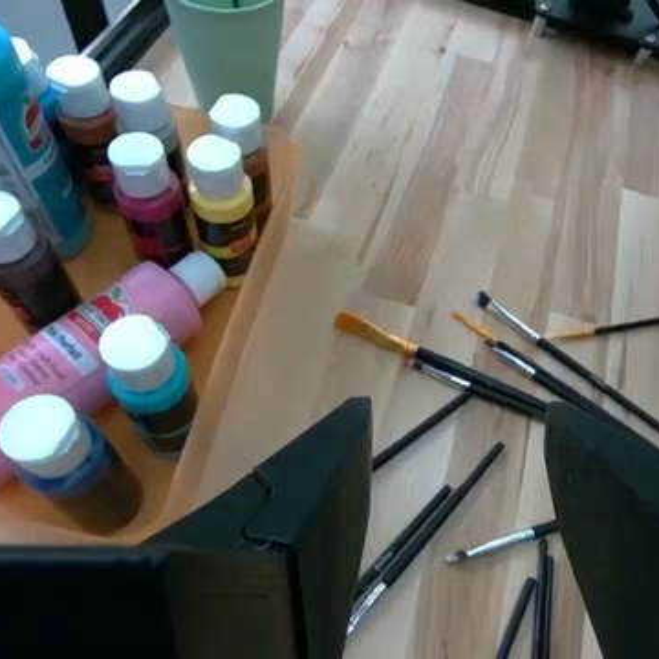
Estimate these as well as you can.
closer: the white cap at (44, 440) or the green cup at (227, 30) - the white cap
